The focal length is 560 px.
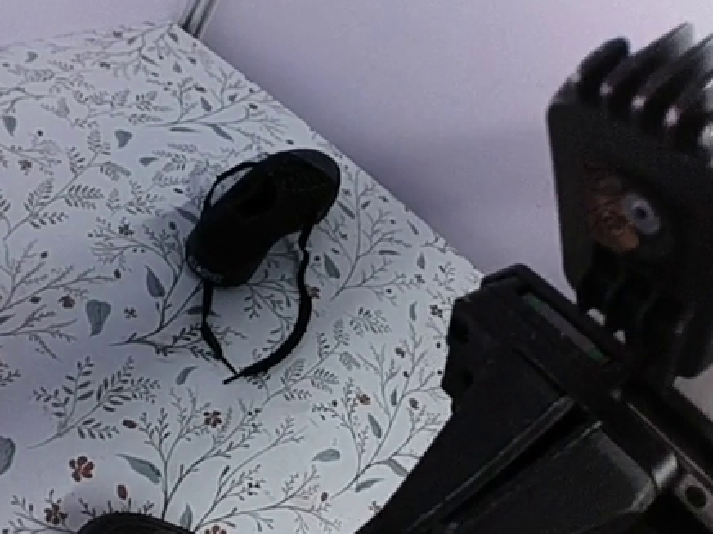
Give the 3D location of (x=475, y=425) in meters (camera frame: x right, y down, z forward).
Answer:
(0.026, 0.034, 0.116)

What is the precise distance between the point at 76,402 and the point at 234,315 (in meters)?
0.16

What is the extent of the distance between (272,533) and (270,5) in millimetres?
688

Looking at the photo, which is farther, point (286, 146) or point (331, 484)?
point (286, 146)

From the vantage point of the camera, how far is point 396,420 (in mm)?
474

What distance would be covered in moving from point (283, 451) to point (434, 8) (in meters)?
0.56

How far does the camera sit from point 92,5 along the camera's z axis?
1.944ft

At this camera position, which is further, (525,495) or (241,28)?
(241,28)

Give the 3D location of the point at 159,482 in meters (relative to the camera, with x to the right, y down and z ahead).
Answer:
(-0.124, 0.139, 0.323)

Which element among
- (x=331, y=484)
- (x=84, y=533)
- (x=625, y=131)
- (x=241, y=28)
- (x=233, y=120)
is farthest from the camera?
(x=241, y=28)

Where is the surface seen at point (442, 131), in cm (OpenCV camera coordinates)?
(11.5, -17.9, 72.0)

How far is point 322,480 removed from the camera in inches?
15.45

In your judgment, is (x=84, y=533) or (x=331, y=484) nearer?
(x=84, y=533)

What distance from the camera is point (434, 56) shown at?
0.68 m

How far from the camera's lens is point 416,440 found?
1.548 ft

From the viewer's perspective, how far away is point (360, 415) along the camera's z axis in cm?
45.8

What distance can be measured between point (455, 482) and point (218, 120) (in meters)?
0.60

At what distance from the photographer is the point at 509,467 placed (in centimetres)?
11.3

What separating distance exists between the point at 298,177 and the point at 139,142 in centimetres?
16.8

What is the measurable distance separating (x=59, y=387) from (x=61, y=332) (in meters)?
0.04

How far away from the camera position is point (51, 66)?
0.53 m

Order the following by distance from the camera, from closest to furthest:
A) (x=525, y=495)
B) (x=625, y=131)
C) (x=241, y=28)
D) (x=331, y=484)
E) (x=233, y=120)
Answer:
(x=625, y=131) < (x=525, y=495) < (x=331, y=484) < (x=233, y=120) < (x=241, y=28)

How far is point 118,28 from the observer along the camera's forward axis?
26.04 inches
